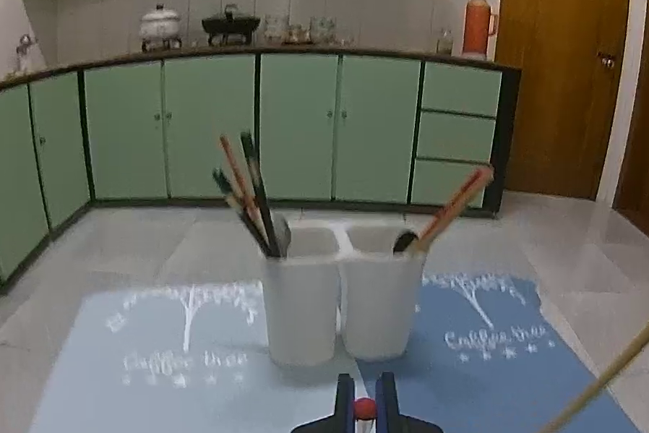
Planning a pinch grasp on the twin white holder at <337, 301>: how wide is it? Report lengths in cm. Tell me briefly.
About 14.4cm.
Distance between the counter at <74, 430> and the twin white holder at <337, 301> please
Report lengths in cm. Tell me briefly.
27.8cm or so.
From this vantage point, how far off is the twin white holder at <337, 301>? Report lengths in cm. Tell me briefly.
It's 41.1cm away.
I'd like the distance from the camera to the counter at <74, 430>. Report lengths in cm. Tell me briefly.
Depth: 31.7cm.
